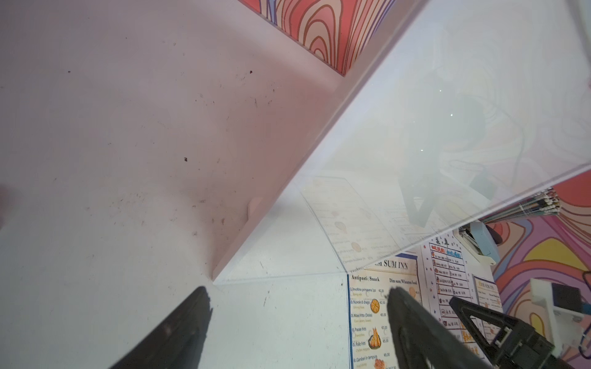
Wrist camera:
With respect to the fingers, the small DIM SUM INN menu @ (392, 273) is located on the right.
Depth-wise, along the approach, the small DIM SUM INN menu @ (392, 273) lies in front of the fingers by 0.219 metres.
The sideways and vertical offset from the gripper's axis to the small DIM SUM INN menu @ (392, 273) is 0.186 metres to the right and 0.241 metres down.
